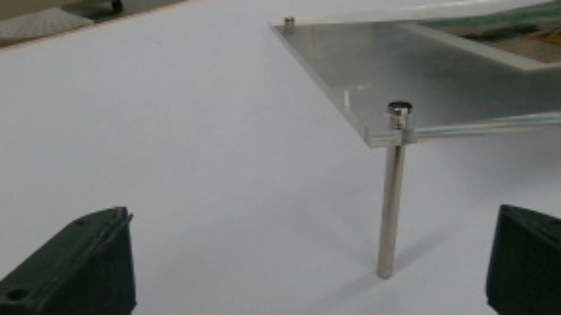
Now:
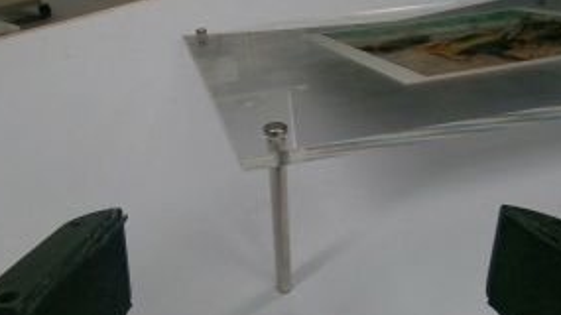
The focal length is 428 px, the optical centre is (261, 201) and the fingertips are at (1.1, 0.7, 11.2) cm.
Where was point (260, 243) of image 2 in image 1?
[362, 228]
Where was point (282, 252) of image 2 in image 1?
[388, 236]
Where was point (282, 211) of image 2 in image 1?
[396, 193]
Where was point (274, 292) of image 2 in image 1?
[374, 277]
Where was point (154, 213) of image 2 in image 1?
[244, 200]
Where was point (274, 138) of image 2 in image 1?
[398, 117]
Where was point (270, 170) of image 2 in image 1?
[389, 150]
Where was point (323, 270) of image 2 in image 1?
[426, 257]
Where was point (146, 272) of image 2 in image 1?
[236, 256]
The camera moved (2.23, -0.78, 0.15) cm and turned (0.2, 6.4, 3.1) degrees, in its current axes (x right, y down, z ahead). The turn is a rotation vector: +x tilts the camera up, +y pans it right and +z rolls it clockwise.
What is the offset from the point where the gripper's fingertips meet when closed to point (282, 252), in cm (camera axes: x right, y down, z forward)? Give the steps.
Same point in image 1: (388, 236)
Lens distortion: small
Corrected for the turn = (388, 236) rotated by (-0.2, -6.4, -3.1) degrees = (339, 231)
Disparity in x = 339 − 282 = 57 px
Pixels from centre = 339 − 261 = 78 px
Depth = (focal length × move right − pixels from centre × move ahead) ÷ disparity = (428 × 2.23 − 78 × 0.15) ÷ 57 = (954.44 − 11.7) ÷ 57 = 942.74 ÷ 57 = 16.5 cm
Right of the camera = (x − centre x) × depth ÷ focal length = (282 − 261) × 16.5 ÷ 428 = 0.8 cm
Down from the camera = (y − centre y) × depth ÷ focal length = (252 − 201) × 16.5 ÷ 428 = 2.0 cm
Offset = (right, down, depth) − fingertips = (0.8, 2.0, 16.5) − (1.1, 0.7, 11.2) = (-0.3, 1.3, 5.3) cm
Between the fingers? no
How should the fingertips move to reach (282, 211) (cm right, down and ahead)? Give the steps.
Same point in image 1: (396, 193)
Lens distortion: small
Corrected for the turn = (396, 193) rotated by (-0.2, -6.4, -3.1) degrees = (344, 189)
Disparity in x = 344 − 282 = 62 px
Pixels from centre = 344 − 261 = 83 px
Depth = (focal length × move right − pixels from centre × move ahead) ÷ disparity = (428 × 2.23 − 83 × 0.15) ÷ 62 = (954.44 − 12.45) ÷ 62 = 941.99 ÷ 62 = 15.2 cm
Right of the camera = (x − centre x) × depth ÷ focal length = (282 − 261) × 15.2 ÷ 428 = 0.7 cm
Down from the camera = (y − centre y) × depth ÷ focal length = (211 − 201) × 15.2 ÷ 428 = 0.4 cm
Offset = (right, down, depth) − fingertips = (0.7, 0.4, 15.2) − (1.1, 0.7, 11.2) = (-0.4, -0.3, 4.0) cm
Between the fingers? no
